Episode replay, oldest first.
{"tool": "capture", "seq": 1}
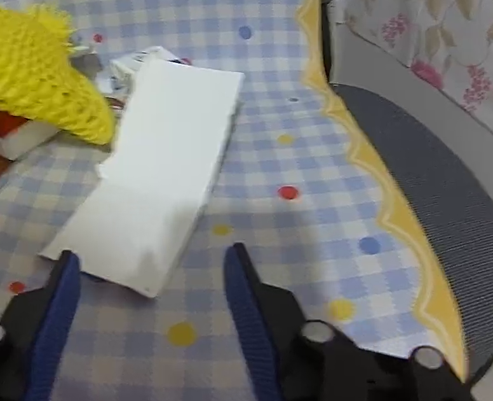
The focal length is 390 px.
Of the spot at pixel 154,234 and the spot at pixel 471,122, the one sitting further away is the spot at pixel 471,122.
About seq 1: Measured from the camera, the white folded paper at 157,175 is 279mm away.
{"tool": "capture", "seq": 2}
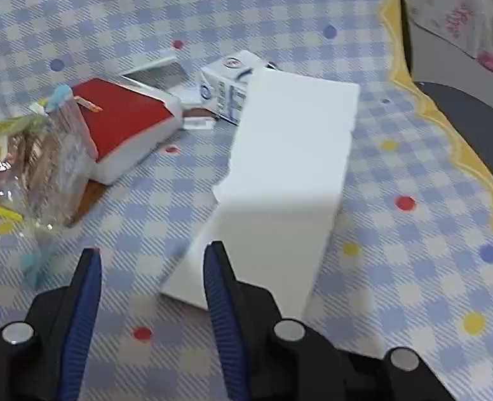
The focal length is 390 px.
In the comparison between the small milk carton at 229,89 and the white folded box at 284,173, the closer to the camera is the white folded box.
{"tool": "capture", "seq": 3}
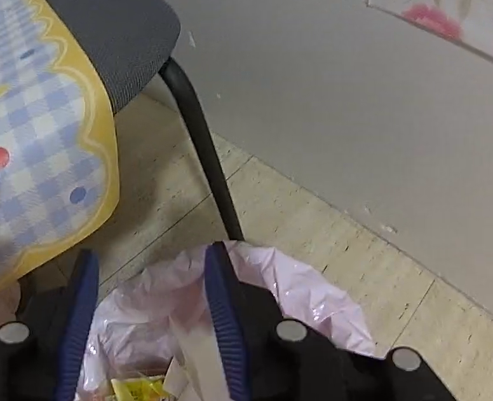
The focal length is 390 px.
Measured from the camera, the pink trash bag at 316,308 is 344mm away.
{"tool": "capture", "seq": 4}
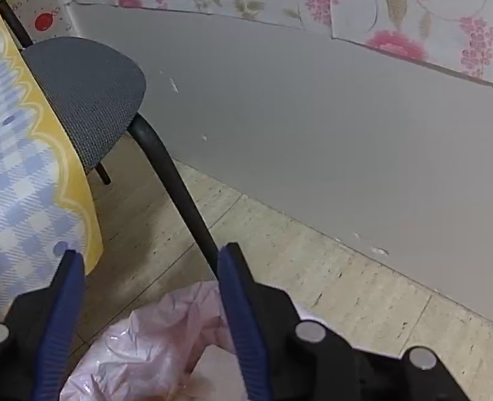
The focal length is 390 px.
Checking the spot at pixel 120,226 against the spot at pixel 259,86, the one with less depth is the spot at pixel 259,86.
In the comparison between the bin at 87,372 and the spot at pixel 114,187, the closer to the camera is the bin at 87,372.
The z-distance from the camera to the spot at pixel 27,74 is 388mm.
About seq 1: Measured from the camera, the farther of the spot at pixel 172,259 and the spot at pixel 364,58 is the spot at pixel 364,58.
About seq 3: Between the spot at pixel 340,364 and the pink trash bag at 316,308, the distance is 278mm.
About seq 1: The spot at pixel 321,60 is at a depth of 433mm.
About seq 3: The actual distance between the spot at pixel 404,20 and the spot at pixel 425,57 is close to 51mm.
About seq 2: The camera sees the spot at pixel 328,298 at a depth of 212mm.
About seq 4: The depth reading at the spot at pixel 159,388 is 419mm.
